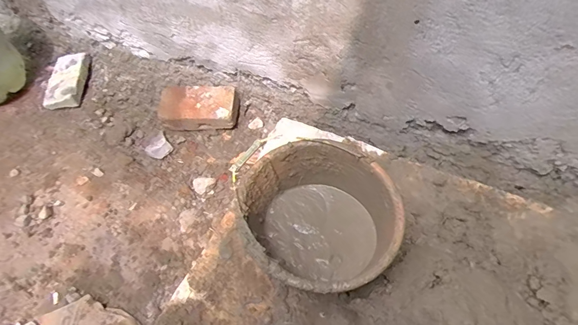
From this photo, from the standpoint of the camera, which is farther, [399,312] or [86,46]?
[86,46]

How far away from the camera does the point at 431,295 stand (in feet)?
1.987

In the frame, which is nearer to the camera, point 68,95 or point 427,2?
point 427,2

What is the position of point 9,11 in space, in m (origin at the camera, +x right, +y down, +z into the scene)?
(-0.706, -0.382, 0.935)

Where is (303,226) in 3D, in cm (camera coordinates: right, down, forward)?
(2.7, 12.4, 71.9)

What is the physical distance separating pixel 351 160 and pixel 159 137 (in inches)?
20.07

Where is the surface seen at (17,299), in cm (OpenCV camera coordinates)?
(-54.6, 27.5, 74.4)

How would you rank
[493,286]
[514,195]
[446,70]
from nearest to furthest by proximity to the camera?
1. [493,286]
2. [446,70]
3. [514,195]

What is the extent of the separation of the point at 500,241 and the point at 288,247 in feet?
1.409

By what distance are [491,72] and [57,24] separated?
1.025 m

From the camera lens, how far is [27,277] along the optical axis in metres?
0.770

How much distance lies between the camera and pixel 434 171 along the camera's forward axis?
86.0 cm

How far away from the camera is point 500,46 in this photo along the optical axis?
643 mm

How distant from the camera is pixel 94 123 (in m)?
0.960

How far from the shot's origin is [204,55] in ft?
3.121

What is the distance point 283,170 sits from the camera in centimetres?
73.0

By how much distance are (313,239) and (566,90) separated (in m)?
0.522

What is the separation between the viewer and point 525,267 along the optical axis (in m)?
0.708

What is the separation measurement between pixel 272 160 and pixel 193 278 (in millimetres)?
298

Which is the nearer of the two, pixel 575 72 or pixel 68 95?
pixel 575 72

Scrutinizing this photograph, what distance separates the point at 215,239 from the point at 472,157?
1.995ft

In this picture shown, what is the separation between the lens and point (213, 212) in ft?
2.805

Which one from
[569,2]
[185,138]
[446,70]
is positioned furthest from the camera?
[185,138]
